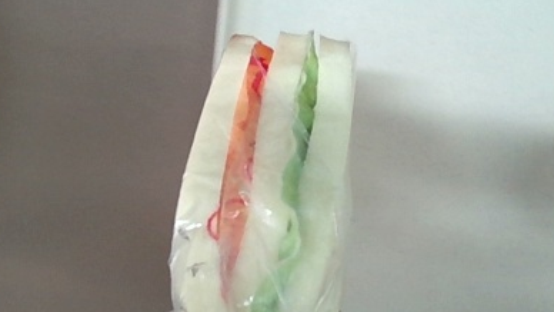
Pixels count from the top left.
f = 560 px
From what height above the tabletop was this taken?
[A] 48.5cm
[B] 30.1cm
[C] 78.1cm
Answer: [B]
